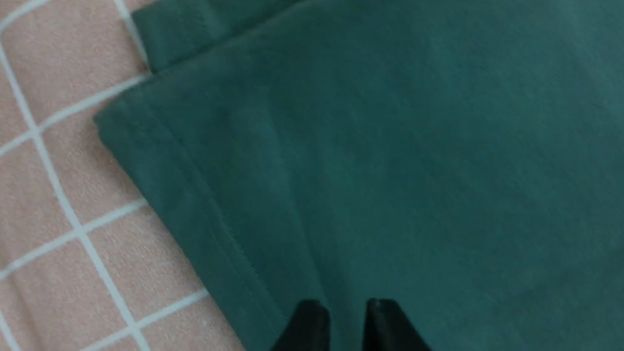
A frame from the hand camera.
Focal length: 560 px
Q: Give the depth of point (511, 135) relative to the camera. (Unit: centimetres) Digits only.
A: 17
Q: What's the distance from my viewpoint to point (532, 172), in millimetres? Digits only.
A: 172
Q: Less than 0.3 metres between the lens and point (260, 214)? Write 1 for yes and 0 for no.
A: 1
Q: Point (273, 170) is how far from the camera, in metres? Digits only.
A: 0.18
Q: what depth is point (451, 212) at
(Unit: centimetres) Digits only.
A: 18
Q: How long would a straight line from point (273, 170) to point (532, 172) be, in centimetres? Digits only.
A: 8
